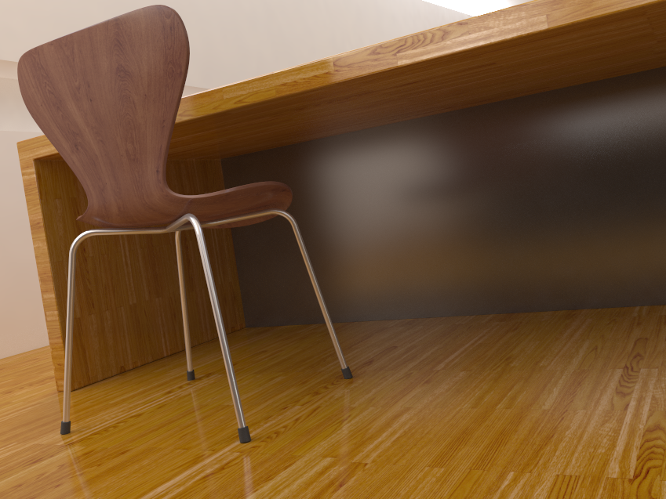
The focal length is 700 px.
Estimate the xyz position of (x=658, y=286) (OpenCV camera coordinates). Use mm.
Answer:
(779, 88, 1689)

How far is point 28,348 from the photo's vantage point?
246cm

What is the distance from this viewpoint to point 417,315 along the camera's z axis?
6.52 feet

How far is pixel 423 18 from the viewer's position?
21.5 feet

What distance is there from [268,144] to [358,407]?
105 centimetres

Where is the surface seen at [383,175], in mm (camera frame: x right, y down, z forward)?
(145, -212, 1985)

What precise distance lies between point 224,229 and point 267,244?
15 centimetres

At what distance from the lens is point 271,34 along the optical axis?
4123 millimetres

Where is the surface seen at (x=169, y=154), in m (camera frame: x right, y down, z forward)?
(-0.45, -0.26, 1.91)

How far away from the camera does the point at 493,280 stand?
1.87m

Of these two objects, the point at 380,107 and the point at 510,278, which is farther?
the point at 510,278

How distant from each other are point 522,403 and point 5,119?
2.40 meters

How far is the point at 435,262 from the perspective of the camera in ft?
6.38

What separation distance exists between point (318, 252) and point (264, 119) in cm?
67

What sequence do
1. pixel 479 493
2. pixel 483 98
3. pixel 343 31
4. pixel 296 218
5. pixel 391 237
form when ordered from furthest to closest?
pixel 343 31 → pixel 296 218 → pixel 391 237 → pixel 483 98 → pixel 479 493

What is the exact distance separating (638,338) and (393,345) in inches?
21.1

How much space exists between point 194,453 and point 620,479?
0.60 meters

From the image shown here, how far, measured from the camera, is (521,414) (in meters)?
1.03

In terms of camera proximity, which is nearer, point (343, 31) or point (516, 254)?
point (516, 254)

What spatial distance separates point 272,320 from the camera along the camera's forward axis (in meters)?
2.22

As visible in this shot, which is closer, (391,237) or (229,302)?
(391,237)

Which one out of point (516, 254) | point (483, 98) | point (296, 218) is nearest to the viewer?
point (483, 98)

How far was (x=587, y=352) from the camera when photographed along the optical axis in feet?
4.38
